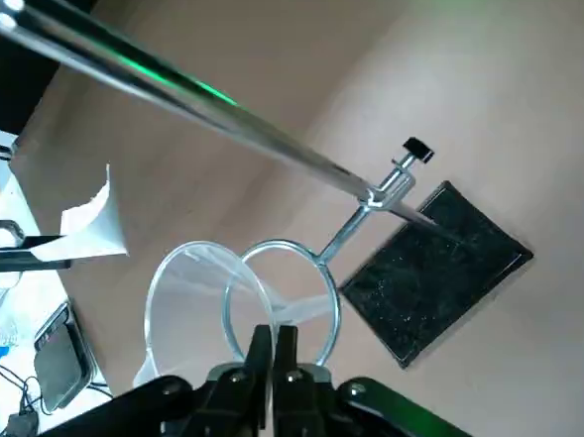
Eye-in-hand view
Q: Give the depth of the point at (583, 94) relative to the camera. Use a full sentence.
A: The point at (583, 94) is at a depth of 43.0 cm.
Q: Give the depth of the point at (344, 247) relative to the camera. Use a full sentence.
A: The point at (344, 247) is at a depth of 55.3 cm.
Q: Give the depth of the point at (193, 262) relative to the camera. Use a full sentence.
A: The point at (193, 262) is at a depth of 21.1 cm.
